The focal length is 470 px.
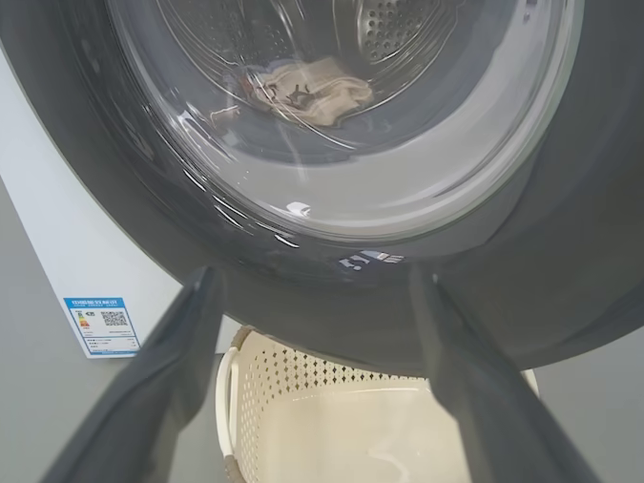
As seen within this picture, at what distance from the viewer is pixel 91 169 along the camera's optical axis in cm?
38.2

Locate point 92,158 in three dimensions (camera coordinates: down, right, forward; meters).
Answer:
(-0.067, -0.187, 0.378)

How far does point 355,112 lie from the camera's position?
45.4 centimetres

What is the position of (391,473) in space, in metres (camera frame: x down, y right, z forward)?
(0.254, 0.078, 0.536)

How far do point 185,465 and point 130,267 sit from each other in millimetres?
225

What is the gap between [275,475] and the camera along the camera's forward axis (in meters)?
0.533

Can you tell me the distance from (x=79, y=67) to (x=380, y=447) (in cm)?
49.5

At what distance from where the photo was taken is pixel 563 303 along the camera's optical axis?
263 mm

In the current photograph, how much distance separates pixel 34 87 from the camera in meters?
0.340

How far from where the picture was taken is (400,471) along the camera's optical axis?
1.764 ft

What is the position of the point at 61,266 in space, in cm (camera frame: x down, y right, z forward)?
(2.7, -27.6, 50.5)

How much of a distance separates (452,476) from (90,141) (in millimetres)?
496

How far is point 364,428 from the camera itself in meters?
0.577

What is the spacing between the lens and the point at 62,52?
1.084 ft

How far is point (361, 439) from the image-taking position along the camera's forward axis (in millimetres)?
566
